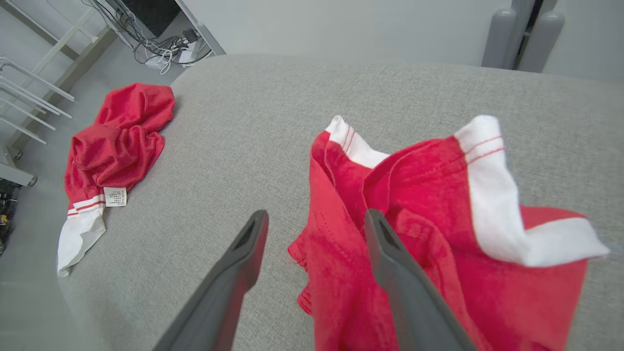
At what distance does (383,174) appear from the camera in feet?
0.433

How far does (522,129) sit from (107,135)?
0.445 meters

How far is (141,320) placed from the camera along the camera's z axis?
0.244 metres

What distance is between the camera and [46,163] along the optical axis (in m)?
1.592

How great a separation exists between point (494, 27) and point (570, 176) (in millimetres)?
429

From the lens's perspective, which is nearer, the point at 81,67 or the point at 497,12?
the point at 497,12

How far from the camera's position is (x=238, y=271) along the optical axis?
7.3 cm

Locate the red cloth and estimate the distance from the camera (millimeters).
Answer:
(429, 195), 121 millimeters

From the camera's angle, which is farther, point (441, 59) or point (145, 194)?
point (441, 59)

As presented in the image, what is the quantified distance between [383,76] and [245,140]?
17.8 cm

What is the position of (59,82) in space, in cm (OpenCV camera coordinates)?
(-218.3, -97.6, 196.8)

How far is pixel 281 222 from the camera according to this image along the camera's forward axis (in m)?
0.219

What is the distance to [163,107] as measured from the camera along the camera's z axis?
1.259ft

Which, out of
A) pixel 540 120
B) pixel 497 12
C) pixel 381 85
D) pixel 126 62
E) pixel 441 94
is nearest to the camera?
pixel 540 120

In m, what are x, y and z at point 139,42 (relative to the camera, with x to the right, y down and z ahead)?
(-1.142, -1.016, 1.548)

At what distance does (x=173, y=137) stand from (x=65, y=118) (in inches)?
88.84

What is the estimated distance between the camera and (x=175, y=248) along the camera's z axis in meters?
0.258

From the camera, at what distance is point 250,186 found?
0.828 ft
